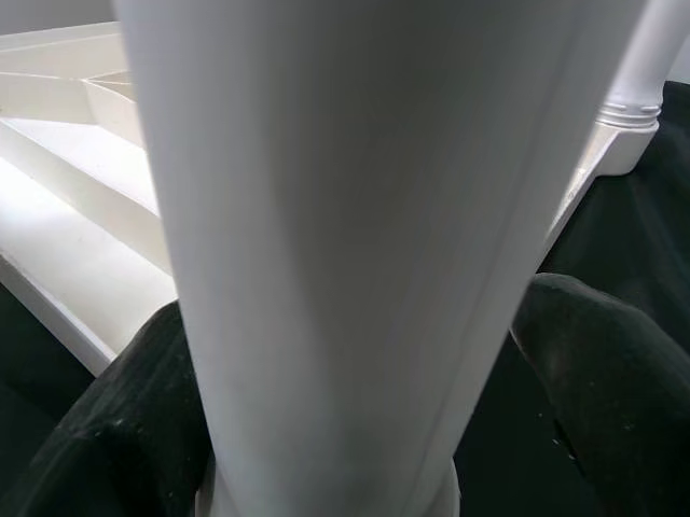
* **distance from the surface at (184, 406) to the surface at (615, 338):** 0.06m
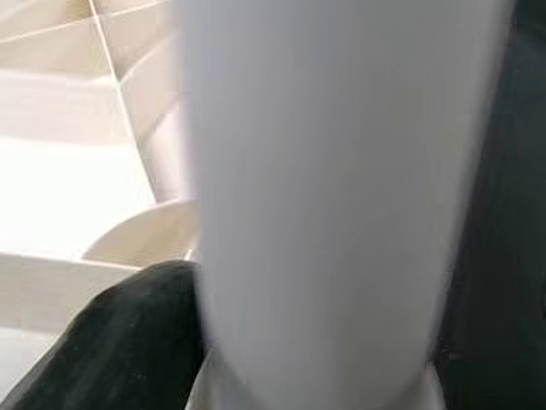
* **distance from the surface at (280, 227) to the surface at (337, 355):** 0.02m
